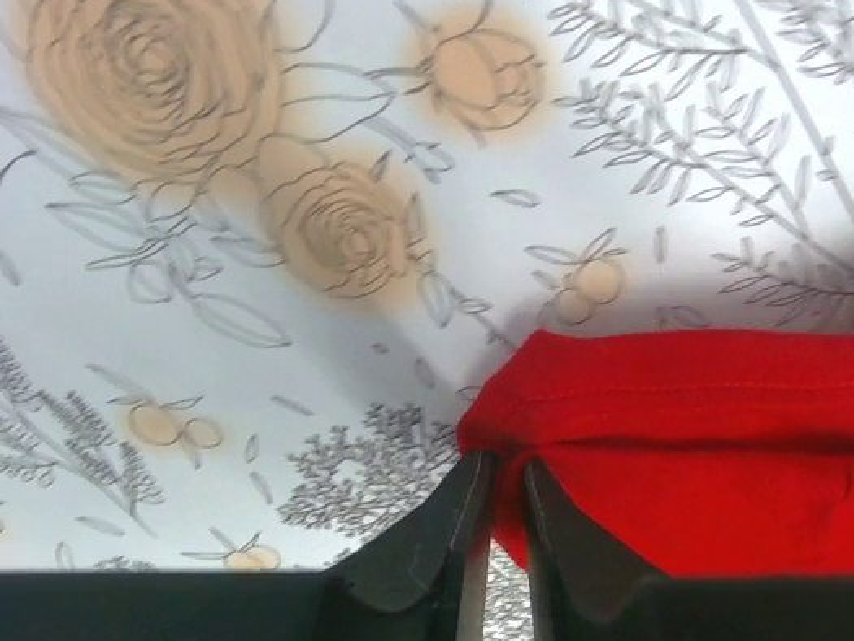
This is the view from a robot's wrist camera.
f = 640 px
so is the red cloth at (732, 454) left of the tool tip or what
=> Nope
